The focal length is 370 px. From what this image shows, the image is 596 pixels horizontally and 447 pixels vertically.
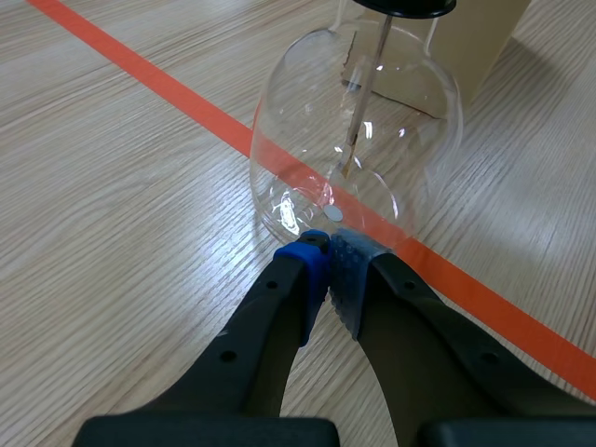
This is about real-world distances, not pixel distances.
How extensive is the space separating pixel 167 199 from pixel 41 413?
111 mm

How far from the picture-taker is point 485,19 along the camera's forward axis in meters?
0.213

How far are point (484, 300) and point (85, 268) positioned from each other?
200 millimetres

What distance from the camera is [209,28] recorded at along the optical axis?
1.014 feet

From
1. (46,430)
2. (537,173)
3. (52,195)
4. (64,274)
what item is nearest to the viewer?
(46,430)

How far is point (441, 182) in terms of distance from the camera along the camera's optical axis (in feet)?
0.759

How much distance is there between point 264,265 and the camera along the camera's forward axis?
0.609 ft

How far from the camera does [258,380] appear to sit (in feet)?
0.212

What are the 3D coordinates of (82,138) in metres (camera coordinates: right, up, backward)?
(-0.136, 0.057, -0.225)

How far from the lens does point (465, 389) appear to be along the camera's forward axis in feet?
0.211

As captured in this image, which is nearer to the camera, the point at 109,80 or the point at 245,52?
the point at 109,80

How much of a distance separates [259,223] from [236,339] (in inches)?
5.14

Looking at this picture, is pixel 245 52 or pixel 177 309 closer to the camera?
pixel 177 309

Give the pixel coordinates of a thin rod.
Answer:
(368, 84)

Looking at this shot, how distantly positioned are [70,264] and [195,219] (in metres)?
0.063

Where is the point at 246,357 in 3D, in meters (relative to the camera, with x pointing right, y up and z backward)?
(-0.010, -0.023, -0.068)

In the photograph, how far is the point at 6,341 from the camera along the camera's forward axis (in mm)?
155

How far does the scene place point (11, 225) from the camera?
7.32 inches
